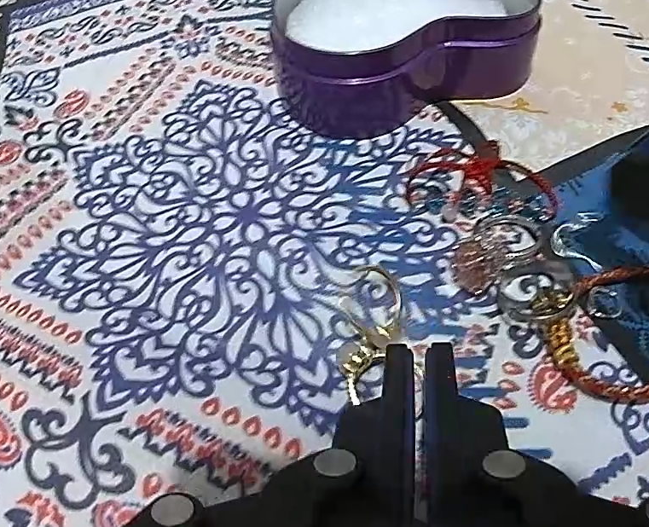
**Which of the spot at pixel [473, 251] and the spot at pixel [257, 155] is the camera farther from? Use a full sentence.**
Of the spot at pixel [473, 251] and the spot at pixel [257, 155], the one with the larger depth is the spot at pixel [257, 155].

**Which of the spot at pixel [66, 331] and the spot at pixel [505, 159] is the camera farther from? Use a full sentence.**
Of the spot at pixel [66, 331] and the spot at pixel [505, 159], the one with the larger depth is the spot at pixel [505, 159].

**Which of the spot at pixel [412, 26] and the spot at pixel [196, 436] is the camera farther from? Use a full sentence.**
Of the spot at pixel [412, 26] and the spot at pixel [196, 436], the one with the larger depth is the spot at pixel [412, 26].

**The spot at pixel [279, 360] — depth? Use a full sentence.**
From the viewpoint of this photo, the spot at pixel [279, 360] is 13.0 centimetres away.

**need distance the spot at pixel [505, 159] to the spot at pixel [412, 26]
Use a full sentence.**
The distance separating the spot at pixel [505, 159] and the spot at pixel [412, 26] is roughly 6.0 centimetres.

